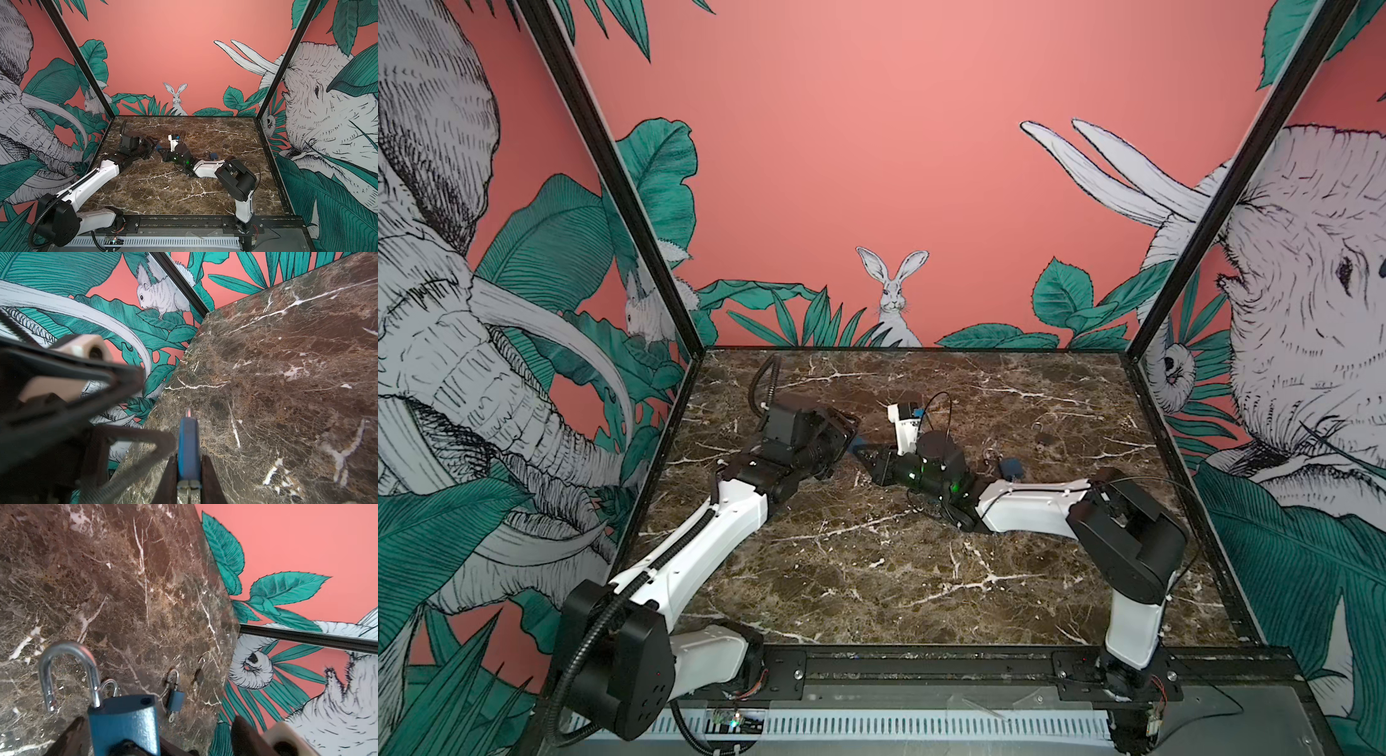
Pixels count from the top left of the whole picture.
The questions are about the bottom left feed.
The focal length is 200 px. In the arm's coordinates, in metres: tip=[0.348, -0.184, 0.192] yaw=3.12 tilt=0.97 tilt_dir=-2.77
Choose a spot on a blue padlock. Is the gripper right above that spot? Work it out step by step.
Blue padlock: at (124, 731)
Going straight down, the gripper lands at: (126, 711)
Gap right in the image ≈ -0.001 m
Gap up in the image ≈ -0.010 m
Image right, in the arm's axes = (cos(yaw), sin(yaw)) = (cos(3.12), sin(3.12)) = (-1.000, 0.022)
Image up, in the arm's axes = (-sin(yaw), cos(yaw)) = (-0.022, -1.000)
Move = gap right × image right + gap up × image up = -0.001 × (-1.000, 0.022) + (-0.010) × (-0.022, -1.000) = (0.001, 0.010) m
Target = tip + move = (0.348, -0.184) + (0.001, 0.010) = (0.349, -0.174) m
Length of the move = √(0.001² + 0.010²) = 0.010 m
Lined up (within 0.02 m)? 0.010 < 0.02, so yes
